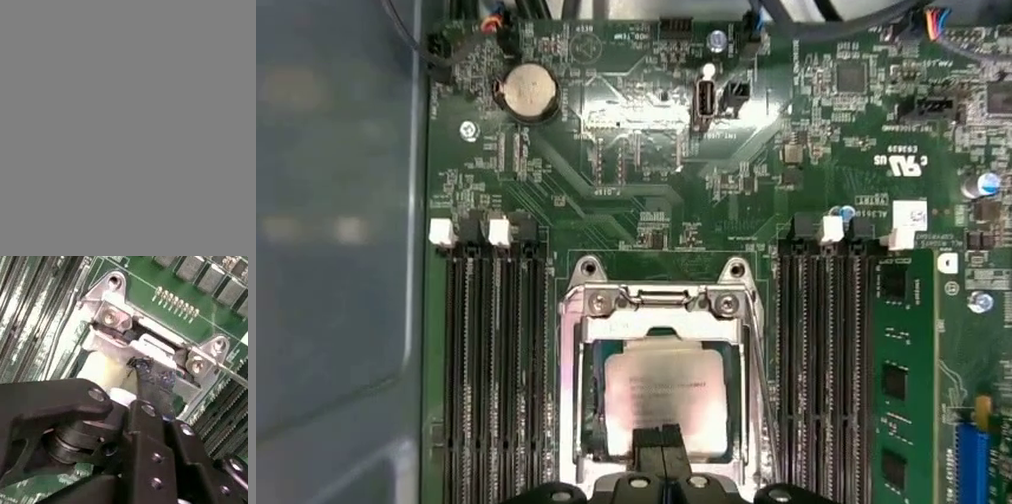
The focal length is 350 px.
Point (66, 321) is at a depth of 0.159 m.
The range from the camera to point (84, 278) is 0.151 m.
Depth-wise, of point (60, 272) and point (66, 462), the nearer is point (66, 462).
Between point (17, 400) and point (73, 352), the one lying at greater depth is point (73, 352).
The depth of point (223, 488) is 0.094 m.
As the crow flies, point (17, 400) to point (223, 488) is 0.060 m.
